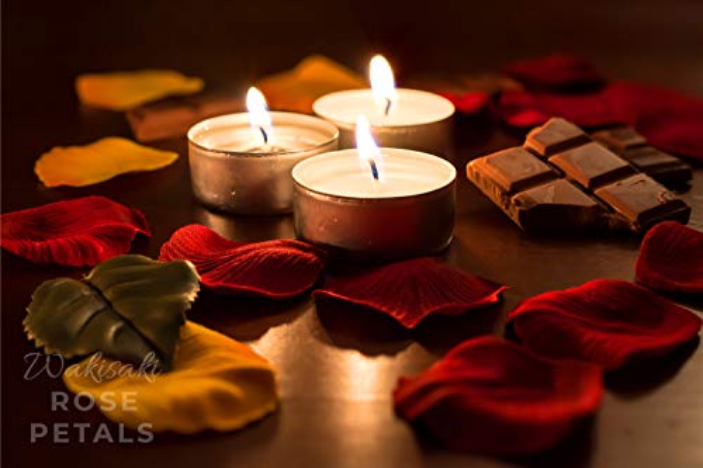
In real life, the stacked chocolate chunk at (571, 186) is about 0.06m long.
In camera coordinates, the yellow petal at (184, 390) has a depth of 0.34m.
The breadth of the lit tea light candle at (376, 201) is about 0.04m.
The 3D distance between the stacked chocolate chunk at (571, 186) and the chocolate square at (592, 165) comes to 0.01m.
